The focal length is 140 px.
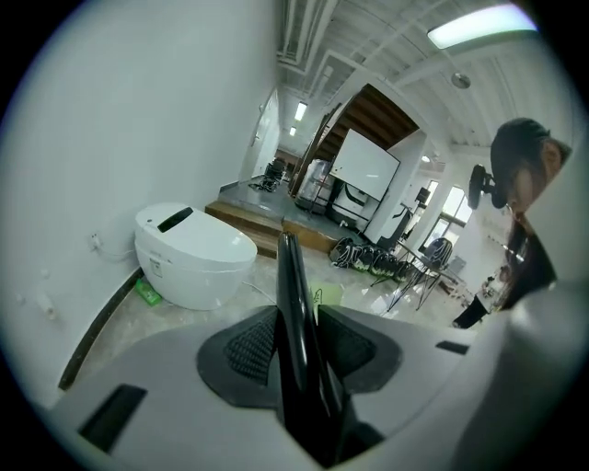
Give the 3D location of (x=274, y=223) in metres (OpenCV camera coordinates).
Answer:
(-0.326, -0.224, 1.965)

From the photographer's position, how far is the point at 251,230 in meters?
1.75

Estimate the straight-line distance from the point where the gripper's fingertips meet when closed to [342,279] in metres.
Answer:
1.85

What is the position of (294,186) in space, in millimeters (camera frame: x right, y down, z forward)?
(-69, -1510, 3833)

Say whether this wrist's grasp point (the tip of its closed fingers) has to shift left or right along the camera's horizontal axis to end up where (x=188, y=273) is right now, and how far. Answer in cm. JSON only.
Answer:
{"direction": "left", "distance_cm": 52.3}

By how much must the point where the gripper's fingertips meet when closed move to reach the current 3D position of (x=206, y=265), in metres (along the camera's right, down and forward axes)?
(-0.421, 0.069, 0.449)

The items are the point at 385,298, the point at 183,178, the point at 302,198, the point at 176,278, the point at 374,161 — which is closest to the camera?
the point at 176,278

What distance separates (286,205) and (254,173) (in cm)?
222.2

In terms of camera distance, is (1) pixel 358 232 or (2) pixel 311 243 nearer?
(2) pixel 311 243

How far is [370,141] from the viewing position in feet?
6.90

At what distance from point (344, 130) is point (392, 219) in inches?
86.70

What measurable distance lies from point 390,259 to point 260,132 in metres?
3.93

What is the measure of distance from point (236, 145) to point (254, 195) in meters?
0.97

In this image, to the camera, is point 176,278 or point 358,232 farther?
point 358,232

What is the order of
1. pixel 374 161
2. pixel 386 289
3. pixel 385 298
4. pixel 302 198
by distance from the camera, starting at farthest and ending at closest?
pixel 302 198 > pixel 374 161 > pixel 386 289 > pixel 385 298

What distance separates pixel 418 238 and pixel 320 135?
3.52 metres

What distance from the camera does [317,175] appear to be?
277.3cm

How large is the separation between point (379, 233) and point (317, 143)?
2858mm

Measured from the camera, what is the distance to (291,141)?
216.82 inches

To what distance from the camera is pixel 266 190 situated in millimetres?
3329

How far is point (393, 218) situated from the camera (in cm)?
264.9

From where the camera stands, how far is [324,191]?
2895 mm

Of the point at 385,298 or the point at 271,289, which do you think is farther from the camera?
the point at 385,298

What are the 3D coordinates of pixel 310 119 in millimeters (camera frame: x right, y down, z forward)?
(441, -3997, 3758)

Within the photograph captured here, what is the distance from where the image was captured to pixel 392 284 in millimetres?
2252

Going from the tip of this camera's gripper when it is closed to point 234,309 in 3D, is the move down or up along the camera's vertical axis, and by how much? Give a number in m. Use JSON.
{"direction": "down", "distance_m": 0.447}

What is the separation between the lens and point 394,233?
2.81m
